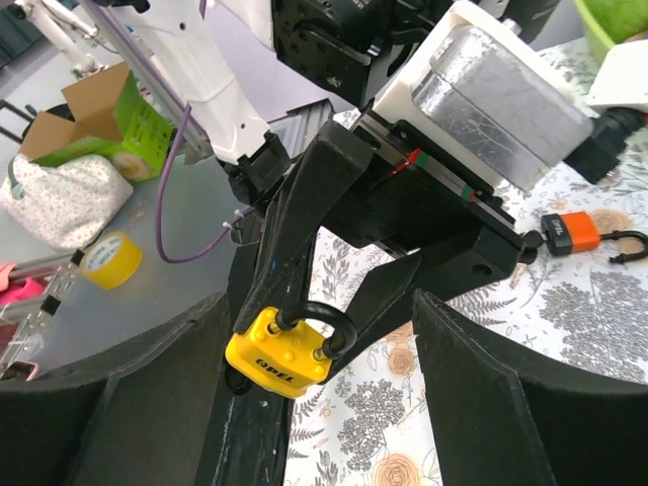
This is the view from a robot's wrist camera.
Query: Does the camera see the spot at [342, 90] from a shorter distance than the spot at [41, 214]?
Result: Yep.
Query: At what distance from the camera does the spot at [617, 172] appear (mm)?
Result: 438 mm.
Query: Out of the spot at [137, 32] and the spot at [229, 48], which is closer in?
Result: The spot at [137, 32].
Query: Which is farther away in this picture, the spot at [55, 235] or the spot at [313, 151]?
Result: The spot at [55, 235].
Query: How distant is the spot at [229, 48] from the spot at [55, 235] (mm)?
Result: 507 mm.
